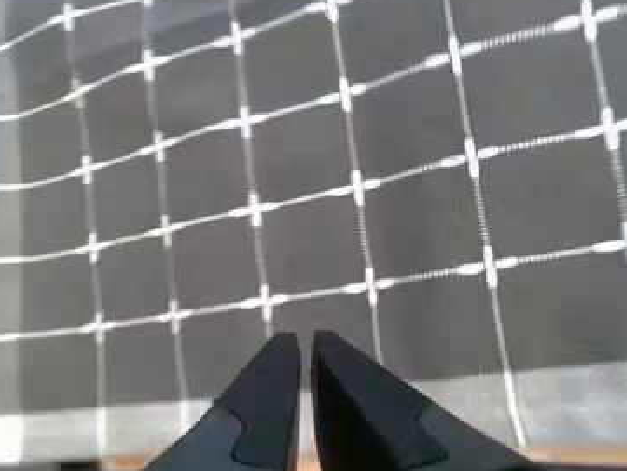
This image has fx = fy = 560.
The point at [47, 280] has a depth from the camera of 219 mm.
When the point at [488, 91] and the point at [75, 400] are compared by camera distance, the farther is the point at [75, 400].
From the look of it, the point at [261, 183] is 194 mm from the camera.
In camera coordinates, the point at [514, 409] has a depth of 161 mm.
